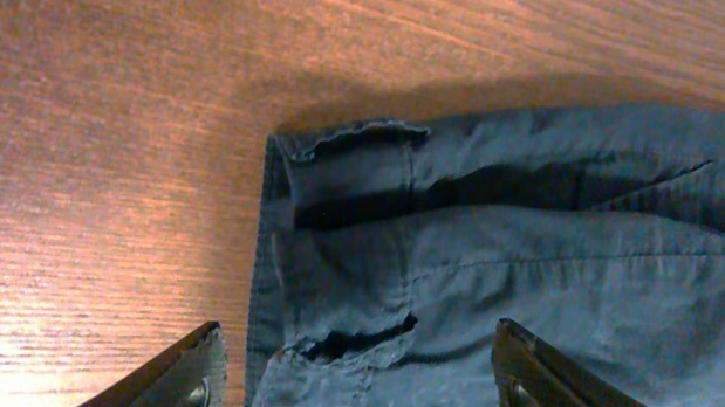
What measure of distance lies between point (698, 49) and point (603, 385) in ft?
0.682

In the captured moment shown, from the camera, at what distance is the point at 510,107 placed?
0.163 metres

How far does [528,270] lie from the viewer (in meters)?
0.144

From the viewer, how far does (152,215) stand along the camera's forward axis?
131mm

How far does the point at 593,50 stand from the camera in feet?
0.562

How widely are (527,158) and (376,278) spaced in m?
0.087

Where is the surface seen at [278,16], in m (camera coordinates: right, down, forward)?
(-0.030, -0.066, 0.135)

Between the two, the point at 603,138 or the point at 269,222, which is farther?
the point at 603,138

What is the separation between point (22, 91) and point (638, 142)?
241 mm

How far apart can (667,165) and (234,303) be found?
208 mm

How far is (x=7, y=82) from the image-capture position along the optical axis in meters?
0.116

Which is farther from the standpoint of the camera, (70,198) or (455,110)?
(455,110)

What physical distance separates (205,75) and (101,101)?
0.111 feet

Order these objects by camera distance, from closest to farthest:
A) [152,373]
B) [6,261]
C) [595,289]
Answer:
[152,373], [6,261], [595,289]

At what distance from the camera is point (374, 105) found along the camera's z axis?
0.147 metres

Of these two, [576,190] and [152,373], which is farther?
[576,190]

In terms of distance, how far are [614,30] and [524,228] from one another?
10.8 centimetres

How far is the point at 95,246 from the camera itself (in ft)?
0.416

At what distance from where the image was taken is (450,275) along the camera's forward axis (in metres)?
0.134

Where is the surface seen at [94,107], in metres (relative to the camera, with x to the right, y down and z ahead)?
(-0.087, -0.031, 0.123)

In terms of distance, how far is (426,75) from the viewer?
152 millimetres

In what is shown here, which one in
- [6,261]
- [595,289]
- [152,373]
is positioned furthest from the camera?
[595,289]

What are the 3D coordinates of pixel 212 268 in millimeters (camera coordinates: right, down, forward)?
(-55, 24, 138)
